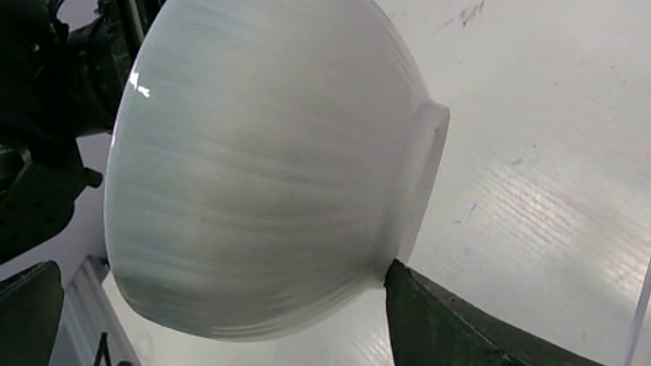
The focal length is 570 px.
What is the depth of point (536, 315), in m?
0.413
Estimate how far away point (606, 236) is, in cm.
39.6
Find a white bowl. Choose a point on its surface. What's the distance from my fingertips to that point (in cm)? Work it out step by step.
Where the fingertips would meet: pixel (221, 278), depth ≈ 14.9 cm
White bowl: pixel (280, 133), depth ≈ 12.7 cm
Ahead = object depth − fingertip depth = 12.7 − 14.9 = -2.2 cm
Right of the fingertips ≈ 1.4 cm
Down from the fingertips ≈ -3.5 cm
Straight-line distance = √(ahead² + right² + down²) = √((-2.2)² + 1.4² + (-3.5)²) = 4.4 cm
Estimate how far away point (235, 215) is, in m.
0.128
